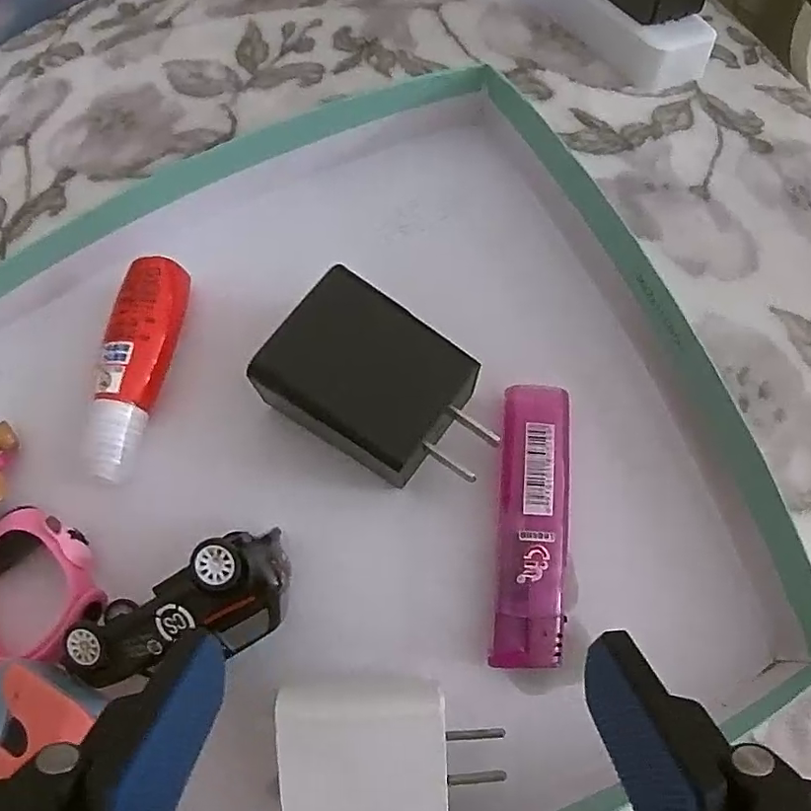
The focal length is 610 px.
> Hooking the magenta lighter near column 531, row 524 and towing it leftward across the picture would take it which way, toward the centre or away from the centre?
toward the centre
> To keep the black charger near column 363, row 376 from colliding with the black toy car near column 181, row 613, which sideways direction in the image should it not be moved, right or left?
left
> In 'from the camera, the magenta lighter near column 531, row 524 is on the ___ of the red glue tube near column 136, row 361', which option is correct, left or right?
right
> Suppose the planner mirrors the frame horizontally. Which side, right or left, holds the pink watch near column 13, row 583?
right
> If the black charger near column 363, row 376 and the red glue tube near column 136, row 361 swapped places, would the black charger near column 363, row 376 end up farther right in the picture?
no
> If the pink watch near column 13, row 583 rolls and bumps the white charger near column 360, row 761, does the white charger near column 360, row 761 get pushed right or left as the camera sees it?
right
